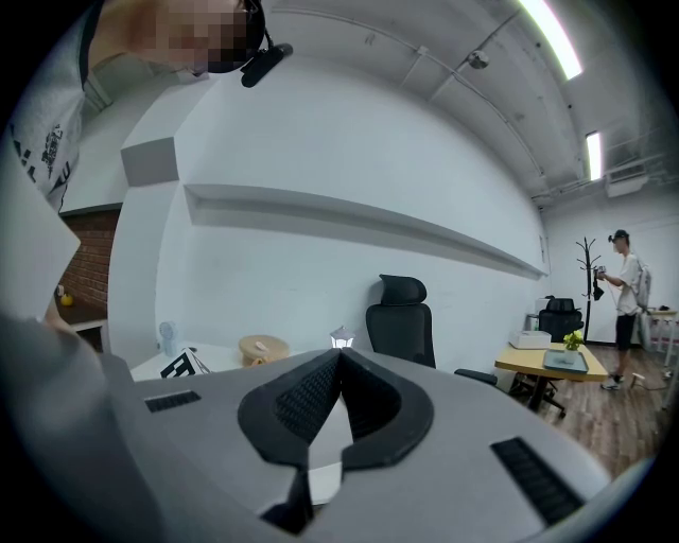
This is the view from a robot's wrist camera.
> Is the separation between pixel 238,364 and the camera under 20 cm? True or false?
False.
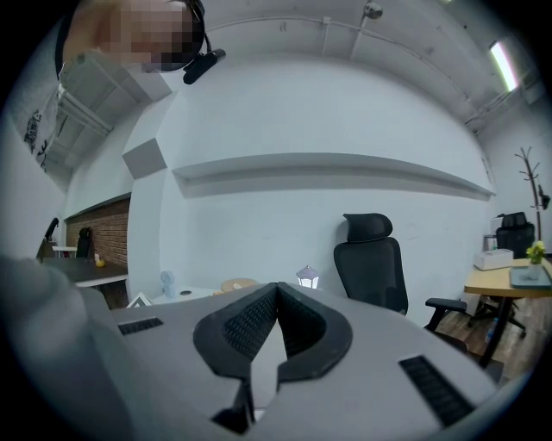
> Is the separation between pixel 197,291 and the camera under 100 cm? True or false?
True.
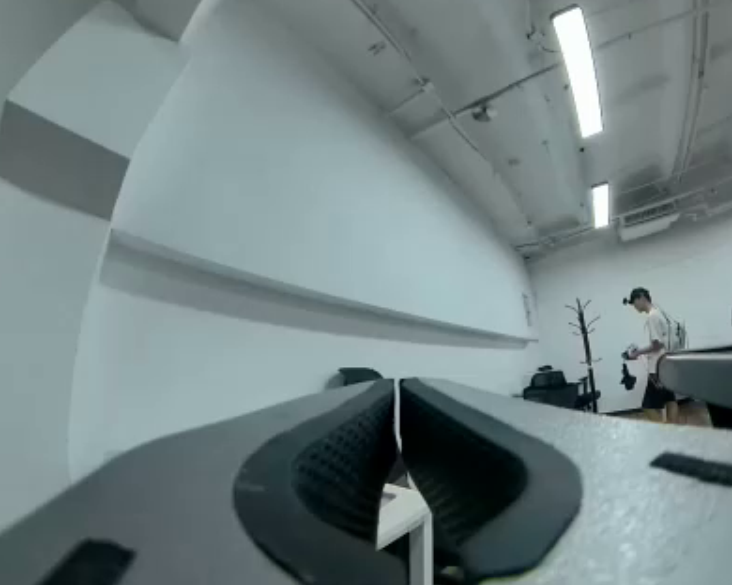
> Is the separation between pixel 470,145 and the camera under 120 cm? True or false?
False.
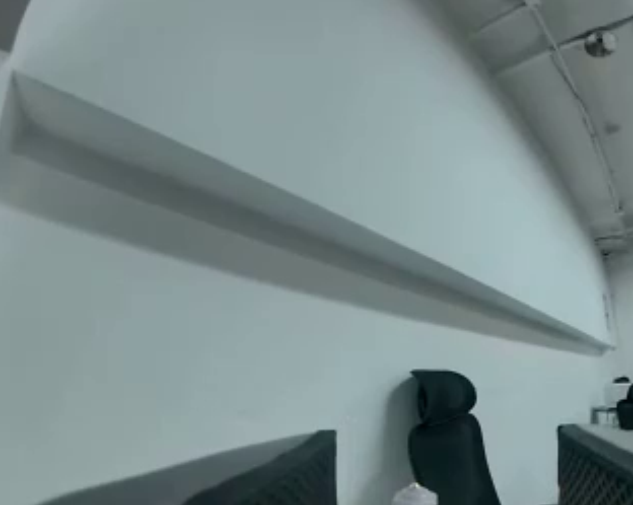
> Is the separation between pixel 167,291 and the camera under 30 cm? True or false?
False.
